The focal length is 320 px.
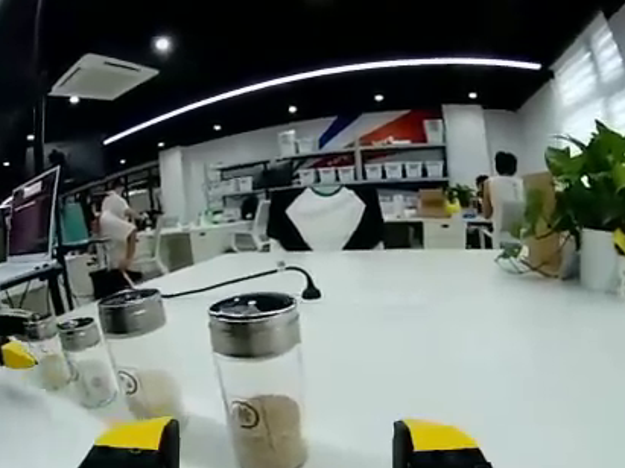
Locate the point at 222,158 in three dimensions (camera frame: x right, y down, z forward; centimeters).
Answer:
(-160.4, -140.8, 561.0)

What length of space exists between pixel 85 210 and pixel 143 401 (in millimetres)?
1986

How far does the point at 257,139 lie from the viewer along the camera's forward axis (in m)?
5.56

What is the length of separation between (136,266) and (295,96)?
13.639 ft

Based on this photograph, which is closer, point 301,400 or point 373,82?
point 301,400

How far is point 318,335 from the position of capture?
0.42m

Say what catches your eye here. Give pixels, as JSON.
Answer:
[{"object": "potted plant", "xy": [616, 204]}]

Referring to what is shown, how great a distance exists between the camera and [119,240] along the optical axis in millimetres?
2085

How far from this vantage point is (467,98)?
450.9cm

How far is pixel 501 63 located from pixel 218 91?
146.83 inches

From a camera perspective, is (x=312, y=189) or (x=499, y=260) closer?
(x=499, y=260)

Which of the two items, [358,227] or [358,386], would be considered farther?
[358,227]

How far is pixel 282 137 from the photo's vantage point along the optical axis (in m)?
5.37

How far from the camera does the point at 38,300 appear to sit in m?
1.25

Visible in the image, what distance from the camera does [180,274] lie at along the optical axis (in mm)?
939

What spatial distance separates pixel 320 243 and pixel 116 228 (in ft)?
5.52

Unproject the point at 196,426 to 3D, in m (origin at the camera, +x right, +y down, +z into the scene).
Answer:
(-0.098, 0.163, 0.226)

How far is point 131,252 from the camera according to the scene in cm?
213.9
